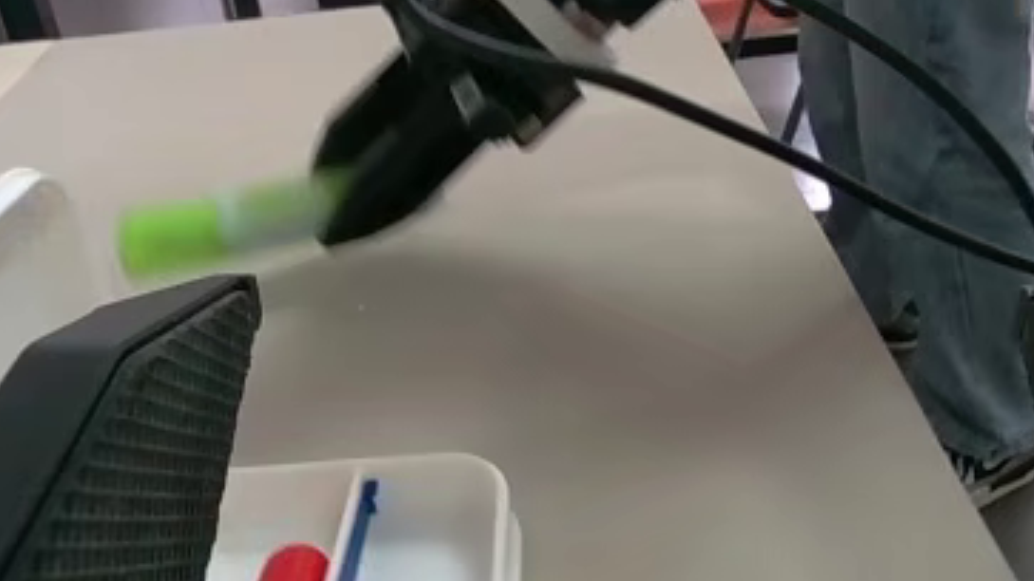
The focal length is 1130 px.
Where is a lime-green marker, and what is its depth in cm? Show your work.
Location: (169, 237)
Endpoints: (121, 246), (333, 205)
Size in pixels = √((333 - 121)² + (246 - 205)²) = 216 px
Real size ≈ 7.6 cm
Depth = focal length · real size / size in pixels = 1130 · 7.6 / 216 = 39.8 cm
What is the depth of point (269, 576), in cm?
24.9
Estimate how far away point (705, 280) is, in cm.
36.8
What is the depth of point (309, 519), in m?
0.274
